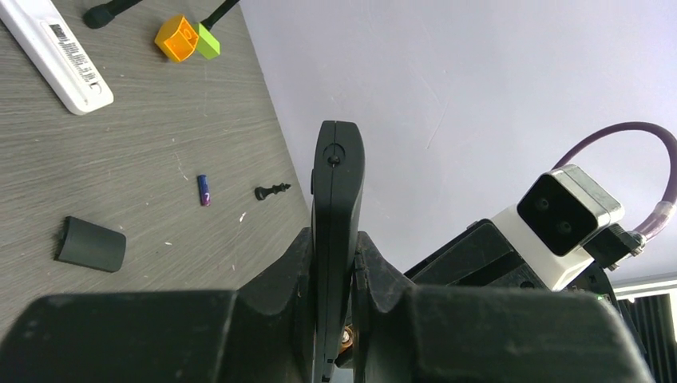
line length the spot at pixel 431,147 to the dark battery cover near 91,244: 67 cm.
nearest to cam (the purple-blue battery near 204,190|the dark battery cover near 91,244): The dark battery cover.
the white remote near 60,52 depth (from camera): 30 cm.
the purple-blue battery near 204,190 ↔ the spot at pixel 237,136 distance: 17 cm.
